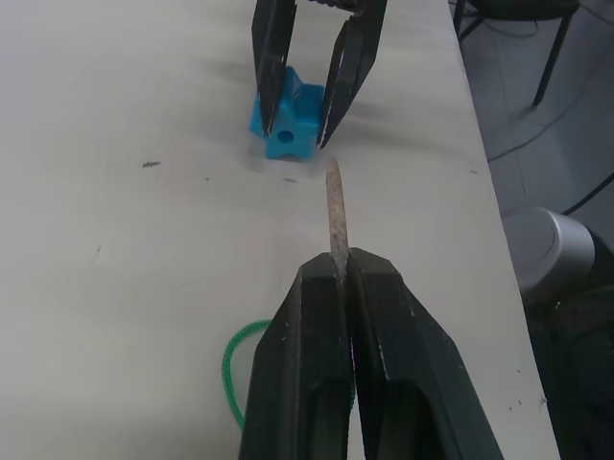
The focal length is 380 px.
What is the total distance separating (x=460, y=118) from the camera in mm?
221

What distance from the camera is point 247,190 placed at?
6.62 inches

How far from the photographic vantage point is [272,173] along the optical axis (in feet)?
0.58

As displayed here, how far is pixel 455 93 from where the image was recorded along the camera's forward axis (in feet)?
0.77

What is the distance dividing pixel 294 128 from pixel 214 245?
5.9 cm

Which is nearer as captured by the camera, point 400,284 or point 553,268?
point 400,284

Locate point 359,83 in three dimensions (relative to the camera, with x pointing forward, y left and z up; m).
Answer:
(0.156, -0.022, 0.060)

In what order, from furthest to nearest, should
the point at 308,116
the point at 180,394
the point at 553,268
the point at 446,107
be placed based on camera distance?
the point at 553,268 > the point at 446,107 > the point at 308,116 > the point at 180,394

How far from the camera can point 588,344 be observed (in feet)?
0.89

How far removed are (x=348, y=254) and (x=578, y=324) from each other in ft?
0.95

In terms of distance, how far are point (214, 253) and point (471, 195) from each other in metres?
0.13

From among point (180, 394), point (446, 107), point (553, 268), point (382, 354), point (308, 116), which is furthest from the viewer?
point (553, 268)

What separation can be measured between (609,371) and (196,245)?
284 millimetres

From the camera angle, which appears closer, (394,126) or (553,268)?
(394,126)

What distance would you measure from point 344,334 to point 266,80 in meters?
0.12

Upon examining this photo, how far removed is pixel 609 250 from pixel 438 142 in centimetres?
23.8

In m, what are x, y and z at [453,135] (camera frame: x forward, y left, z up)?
(0.211, -0.082, 0.052)

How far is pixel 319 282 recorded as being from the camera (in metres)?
0.08

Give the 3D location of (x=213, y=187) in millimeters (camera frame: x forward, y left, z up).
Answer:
(167, 41, 18)

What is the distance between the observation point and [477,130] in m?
0.22

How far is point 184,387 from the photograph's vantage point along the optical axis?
0.385 ft

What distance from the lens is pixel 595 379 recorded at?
258 millimetres

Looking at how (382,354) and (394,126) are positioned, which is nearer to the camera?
(382,354)
